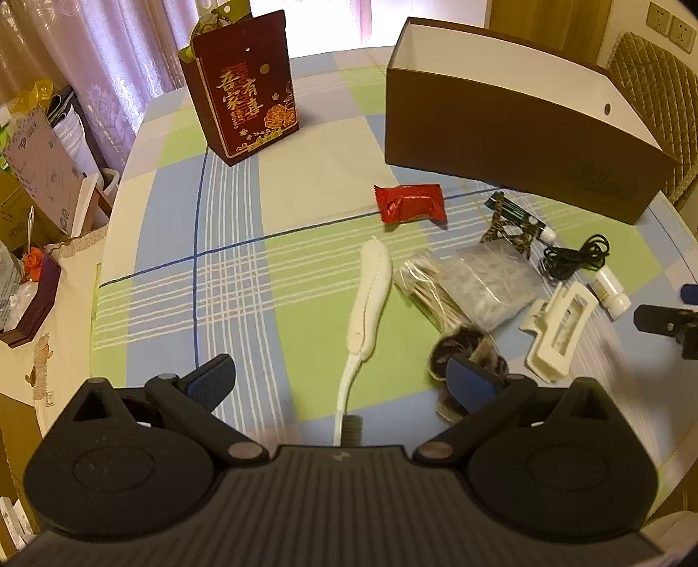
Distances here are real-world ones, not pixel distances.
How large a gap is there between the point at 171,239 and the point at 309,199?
15.2 centimetres

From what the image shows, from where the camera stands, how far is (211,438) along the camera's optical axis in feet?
0.209

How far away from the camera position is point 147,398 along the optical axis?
81 millimetres

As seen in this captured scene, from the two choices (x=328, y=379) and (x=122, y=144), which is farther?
(x=122, y=144)

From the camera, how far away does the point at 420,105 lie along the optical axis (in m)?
0.268

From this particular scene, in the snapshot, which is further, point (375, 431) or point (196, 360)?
point (196, 360)

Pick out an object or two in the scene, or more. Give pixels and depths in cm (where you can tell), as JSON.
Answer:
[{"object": "long white plastic brush", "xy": [369, 301], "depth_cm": 24.4}, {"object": "checked tablecloth", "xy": [306, 175], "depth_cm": 34.2}, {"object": "dark purple fabric scrunchie", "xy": [463, 349]}]

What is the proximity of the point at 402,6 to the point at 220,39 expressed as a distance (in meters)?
1.005

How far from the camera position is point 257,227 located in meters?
0.307

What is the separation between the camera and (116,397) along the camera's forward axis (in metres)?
0.071

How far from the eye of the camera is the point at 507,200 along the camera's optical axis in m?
0.300

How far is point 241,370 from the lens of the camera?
0.233 metres

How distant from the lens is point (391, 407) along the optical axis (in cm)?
21.2

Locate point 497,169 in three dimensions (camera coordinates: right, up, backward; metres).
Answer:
(0.165, 0.115, -0.303)

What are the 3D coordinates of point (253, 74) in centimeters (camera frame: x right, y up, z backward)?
(-9.2, 21.2, -28.2)

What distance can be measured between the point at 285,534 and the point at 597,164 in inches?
14.82

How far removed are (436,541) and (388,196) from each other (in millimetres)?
286

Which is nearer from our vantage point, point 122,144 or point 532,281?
point 532,281
